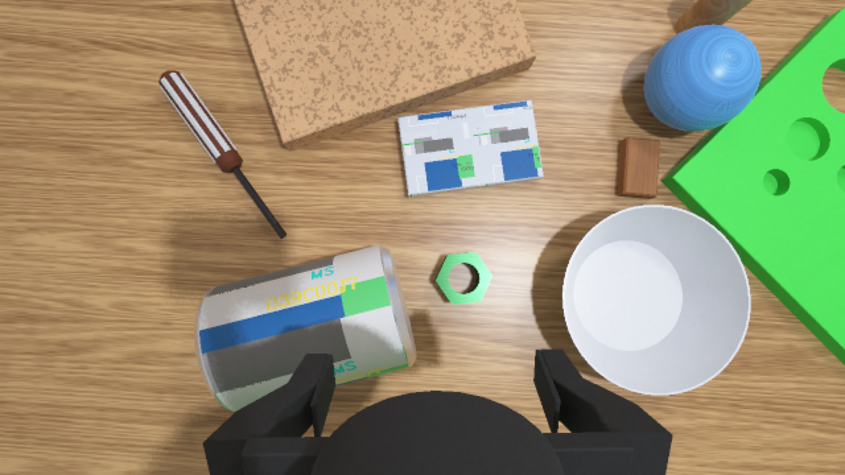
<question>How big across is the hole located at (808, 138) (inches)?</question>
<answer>1.2 inches</answer>
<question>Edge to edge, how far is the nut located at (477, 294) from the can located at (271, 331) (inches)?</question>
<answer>0.9 inches</answer>
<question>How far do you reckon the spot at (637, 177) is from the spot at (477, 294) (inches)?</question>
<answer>5.3 inches</answer>
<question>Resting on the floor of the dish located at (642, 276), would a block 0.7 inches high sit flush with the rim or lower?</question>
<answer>yes</answer>
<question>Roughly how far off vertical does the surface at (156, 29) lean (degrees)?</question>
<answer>90°</answer>
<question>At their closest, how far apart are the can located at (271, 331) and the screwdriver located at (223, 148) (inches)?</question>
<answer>1.1 inches</answer>
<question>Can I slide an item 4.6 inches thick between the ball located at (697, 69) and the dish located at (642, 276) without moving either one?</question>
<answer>no</answer>
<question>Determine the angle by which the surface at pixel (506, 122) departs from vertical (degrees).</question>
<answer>90°</answer>
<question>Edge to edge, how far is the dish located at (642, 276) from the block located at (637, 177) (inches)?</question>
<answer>0.9 inches</answer>
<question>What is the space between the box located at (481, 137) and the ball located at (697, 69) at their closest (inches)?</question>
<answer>2.8 inches</answer>
